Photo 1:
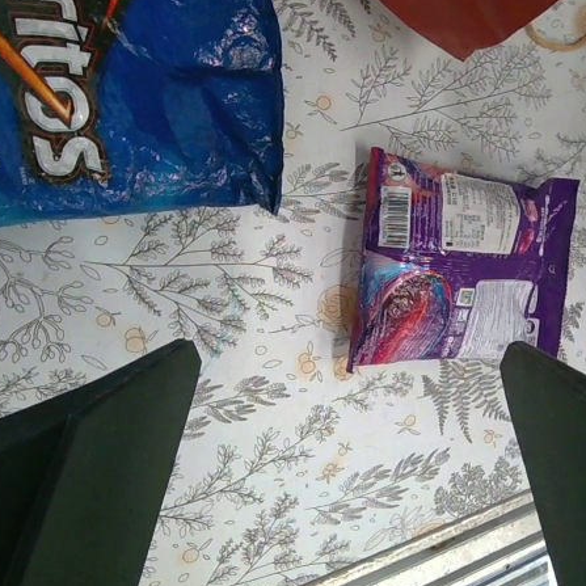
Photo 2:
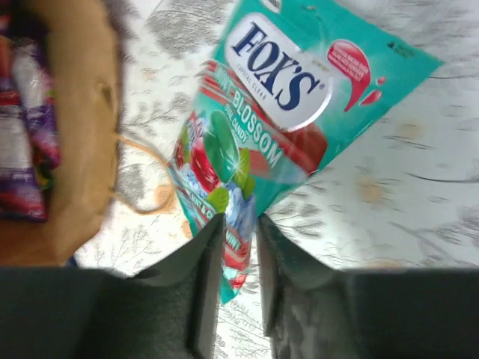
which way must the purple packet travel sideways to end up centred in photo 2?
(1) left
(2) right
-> 2
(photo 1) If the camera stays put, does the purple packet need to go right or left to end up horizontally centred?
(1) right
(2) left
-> 2
